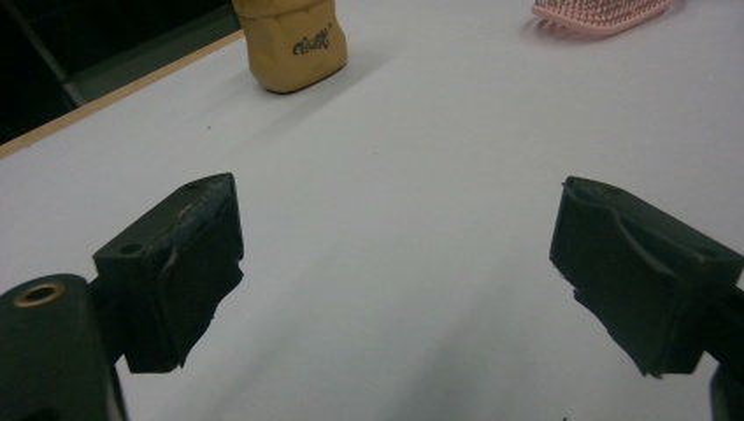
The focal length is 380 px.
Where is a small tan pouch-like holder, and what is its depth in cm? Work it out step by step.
Pixel: (295, 39)
Edges: (248, 49), (336, 26)
Size in pixels = sqrt((336 - 248)^2 + (49 - 26)^2) = 91 px
Real size: about 7.2 cm
Depth = focal length * real size / size in pixels = 380 * 7.2 / 91 = 30.1 cm
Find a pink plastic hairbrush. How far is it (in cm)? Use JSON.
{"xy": [597, 18], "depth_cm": 29.2}
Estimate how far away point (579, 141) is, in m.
0.213
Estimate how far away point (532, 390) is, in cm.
12.6
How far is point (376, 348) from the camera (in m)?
0.146
